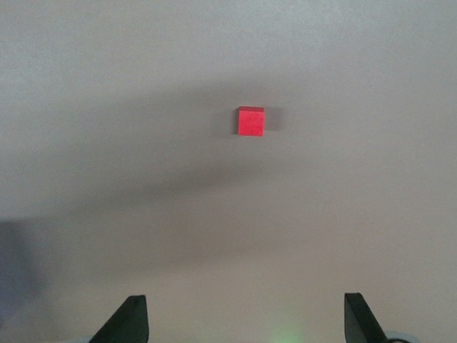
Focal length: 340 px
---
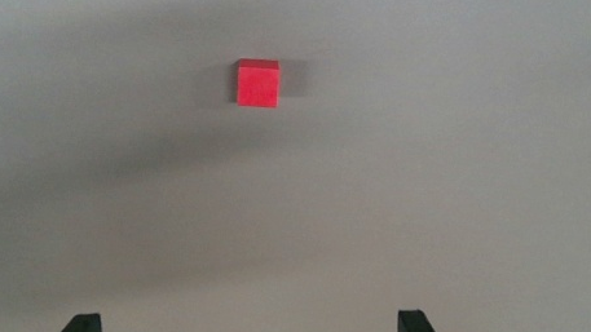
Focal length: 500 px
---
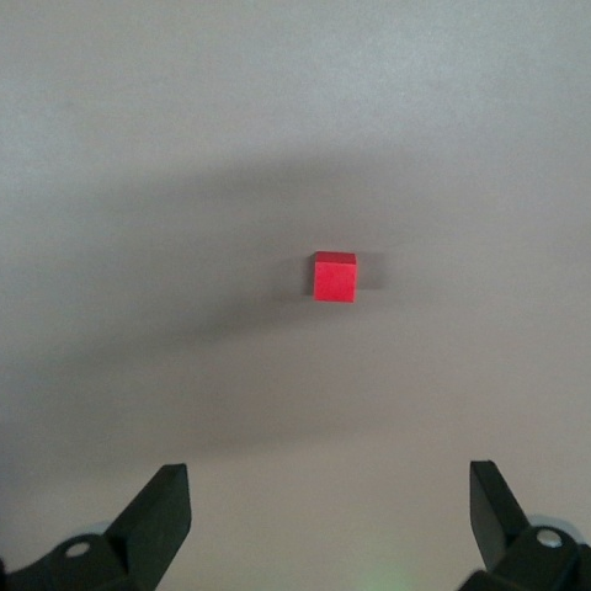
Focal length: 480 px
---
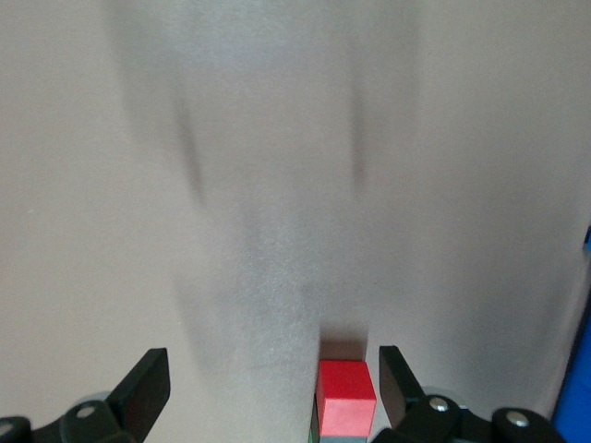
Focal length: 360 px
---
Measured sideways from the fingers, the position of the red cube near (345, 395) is 43 millimeters right.
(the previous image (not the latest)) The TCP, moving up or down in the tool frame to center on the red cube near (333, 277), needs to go 48 millimeters up.
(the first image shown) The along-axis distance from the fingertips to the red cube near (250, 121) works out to 314 millimeters.
